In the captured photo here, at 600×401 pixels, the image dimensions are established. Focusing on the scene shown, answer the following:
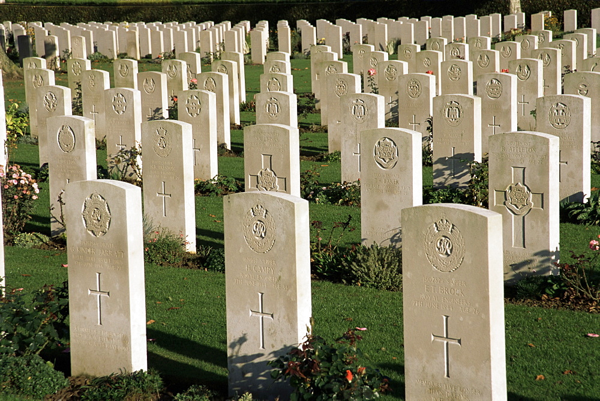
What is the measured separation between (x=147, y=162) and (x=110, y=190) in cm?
347

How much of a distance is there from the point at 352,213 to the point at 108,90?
4.25 meters

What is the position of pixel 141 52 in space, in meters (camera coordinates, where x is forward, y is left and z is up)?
(30.23, 6.22, 5.82)

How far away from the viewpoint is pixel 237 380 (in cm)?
573

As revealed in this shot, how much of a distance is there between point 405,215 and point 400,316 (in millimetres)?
1984

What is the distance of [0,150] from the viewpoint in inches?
388

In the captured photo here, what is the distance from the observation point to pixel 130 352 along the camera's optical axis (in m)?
5.76

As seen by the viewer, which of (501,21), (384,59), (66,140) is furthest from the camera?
(501,21)

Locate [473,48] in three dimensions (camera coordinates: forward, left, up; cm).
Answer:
(2195, -496, 435)

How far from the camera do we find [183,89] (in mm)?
17375

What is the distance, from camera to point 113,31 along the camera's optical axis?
29.9m

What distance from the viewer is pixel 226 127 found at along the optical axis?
14.4m

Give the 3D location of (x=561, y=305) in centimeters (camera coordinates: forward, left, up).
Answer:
(713, -243, -98)

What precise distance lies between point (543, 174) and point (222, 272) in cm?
347

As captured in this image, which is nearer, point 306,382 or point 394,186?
point 306,382

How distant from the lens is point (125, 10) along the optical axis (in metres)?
39.7

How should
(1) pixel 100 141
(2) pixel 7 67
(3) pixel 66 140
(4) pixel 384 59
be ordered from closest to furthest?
(3) pixel 66 140 < (1) pixel 100 141 < (4) pixel 384 59 < (2) pixel 7 67

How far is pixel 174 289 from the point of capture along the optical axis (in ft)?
25.5

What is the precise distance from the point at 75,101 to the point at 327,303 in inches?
473

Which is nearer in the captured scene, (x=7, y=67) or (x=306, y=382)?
(x=306, y=382)

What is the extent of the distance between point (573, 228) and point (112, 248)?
5925 millimetres

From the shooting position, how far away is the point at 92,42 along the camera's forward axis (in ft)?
99.3

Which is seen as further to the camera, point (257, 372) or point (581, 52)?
point (581, 52)
